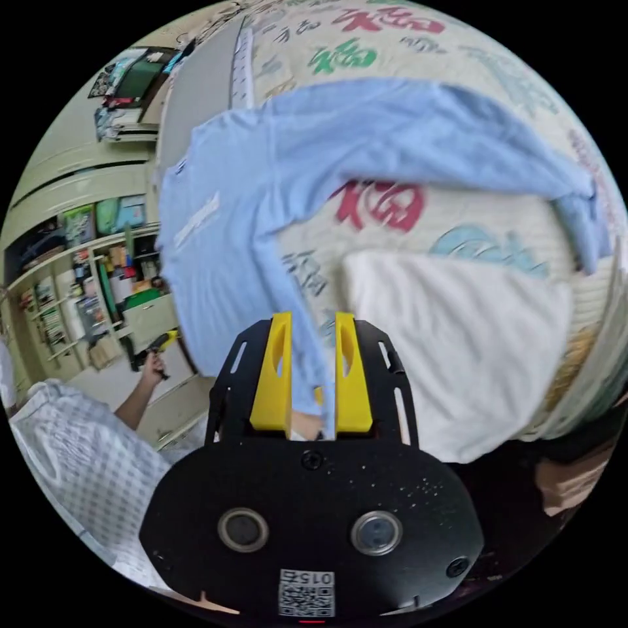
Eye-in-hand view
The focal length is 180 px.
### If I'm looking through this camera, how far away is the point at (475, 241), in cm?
13.2 cm

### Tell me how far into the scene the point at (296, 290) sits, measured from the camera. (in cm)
26.4 cm

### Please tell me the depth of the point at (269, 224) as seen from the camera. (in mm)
243 mm

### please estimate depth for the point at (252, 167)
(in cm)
21.6 cm

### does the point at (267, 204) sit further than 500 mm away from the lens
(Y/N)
N

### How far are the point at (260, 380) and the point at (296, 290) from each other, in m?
0.201 m

